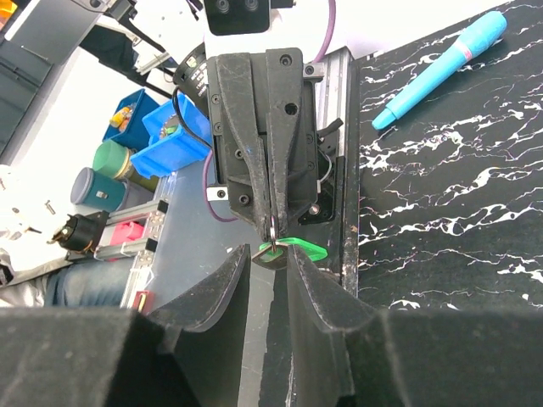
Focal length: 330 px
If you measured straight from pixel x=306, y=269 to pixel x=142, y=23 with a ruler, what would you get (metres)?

0.400

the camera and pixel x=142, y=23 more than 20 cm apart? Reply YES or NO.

YES

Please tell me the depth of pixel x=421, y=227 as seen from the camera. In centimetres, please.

46.3

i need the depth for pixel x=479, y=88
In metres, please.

0.498

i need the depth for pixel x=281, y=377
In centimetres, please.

49.0

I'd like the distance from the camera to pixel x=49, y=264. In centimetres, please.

101.9

